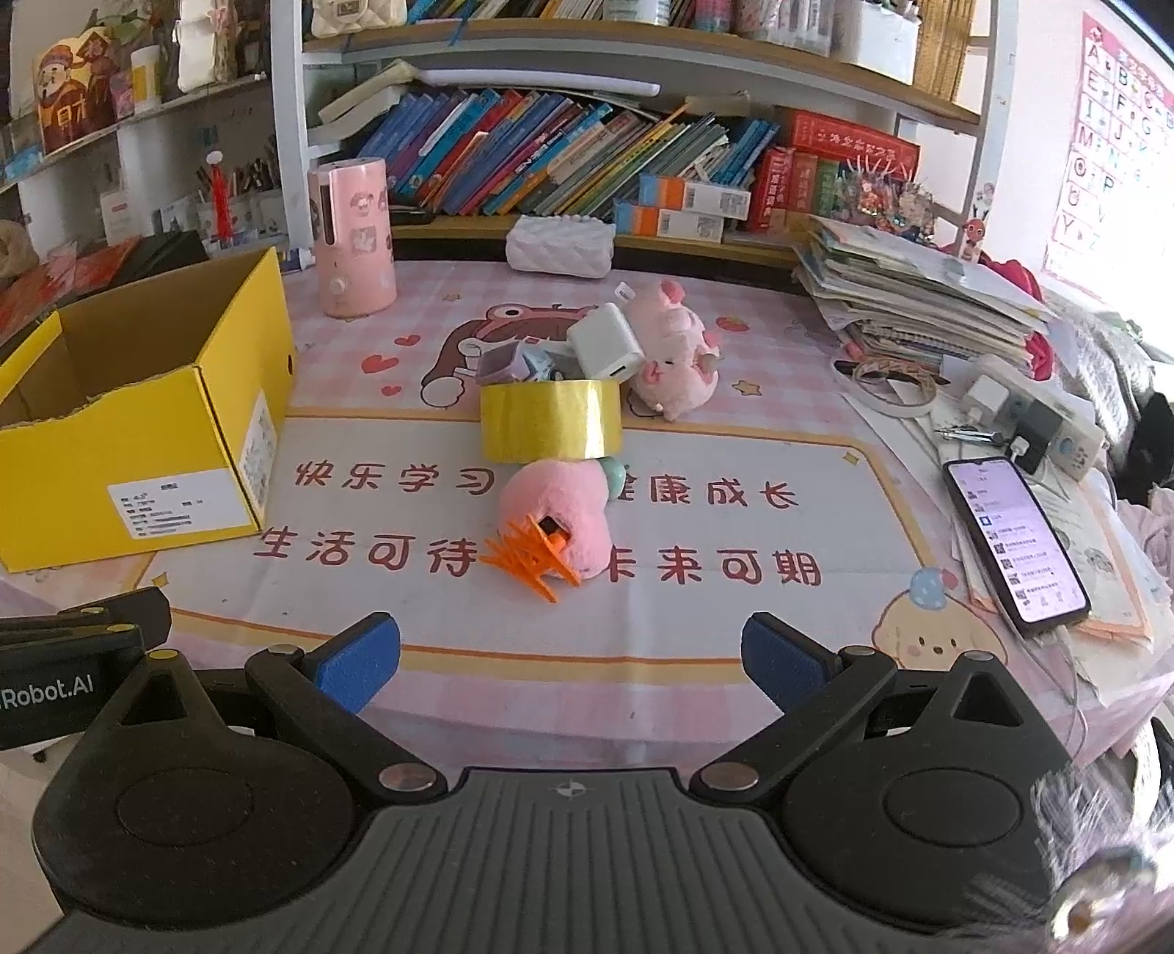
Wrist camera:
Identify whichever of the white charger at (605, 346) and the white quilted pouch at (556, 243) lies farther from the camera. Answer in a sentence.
Seen from the camera, of the white charger at (605, 346) and the white quilted pouch at (556, 243) the further one is the white quilted pouch.
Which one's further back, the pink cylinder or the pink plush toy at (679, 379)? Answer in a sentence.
As for the pink cylinder and the pink plush toy at (679, 379), the farther away is the pink cylinder.
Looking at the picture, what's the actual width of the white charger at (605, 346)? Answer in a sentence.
The true width of the white charger at (605, 346) is 44 millimetres.
